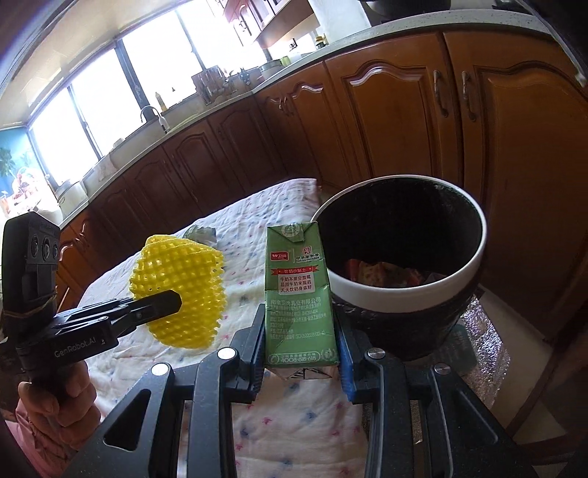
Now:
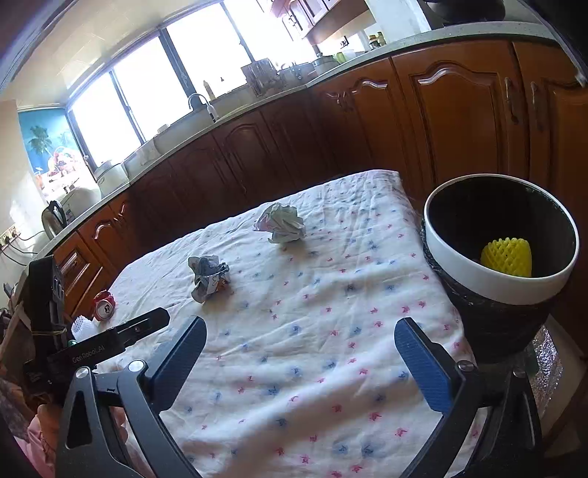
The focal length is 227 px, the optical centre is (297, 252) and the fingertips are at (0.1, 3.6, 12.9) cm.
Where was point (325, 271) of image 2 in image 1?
[228, 284]
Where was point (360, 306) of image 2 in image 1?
[248, 314]
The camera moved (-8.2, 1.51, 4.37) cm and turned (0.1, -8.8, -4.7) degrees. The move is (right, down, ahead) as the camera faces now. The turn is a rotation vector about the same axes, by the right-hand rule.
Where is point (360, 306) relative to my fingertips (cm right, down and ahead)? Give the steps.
Match in image 1: (248, 314)
Lens distortion: too large to triangulate
Estimated depth ≈ 20.3 cm
Right of the camera ≈ 5.9 cm
Down from the camera ≈ 5.1 cm
Offset = (right, down, depth) − fingertips = (5.9, 5.1, 20.3) − (0.1, 3.6, 12.9) = (5.8, 1.5, 7.4) cm
Is that point where the fingertips would close? no
